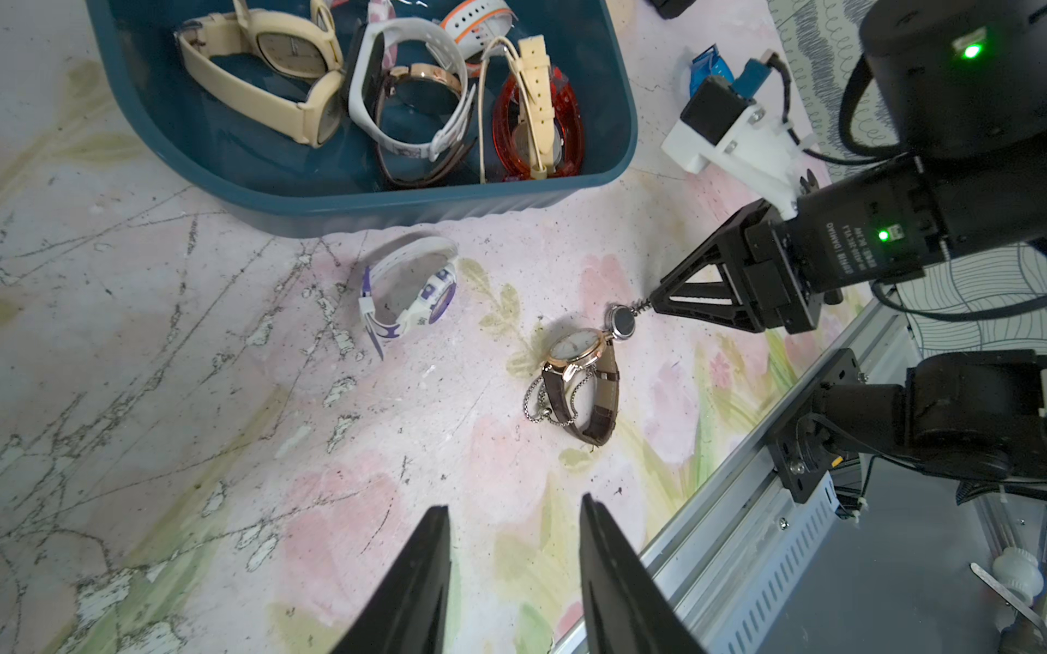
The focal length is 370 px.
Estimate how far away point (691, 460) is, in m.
0.302
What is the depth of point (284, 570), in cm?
17.1
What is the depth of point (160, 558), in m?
0.153
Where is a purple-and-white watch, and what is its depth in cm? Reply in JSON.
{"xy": [434, 298], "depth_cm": 19.1}
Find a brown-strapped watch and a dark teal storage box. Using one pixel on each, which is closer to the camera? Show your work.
Brown-strapped watch: at (583, 352), depth ≈ 24.0 cm
Dark teal storage box: at (212, 137), depth ≈ 17.9 cm
Compare the depths: 17.9 < 24.0
Closer: dark teal storage box
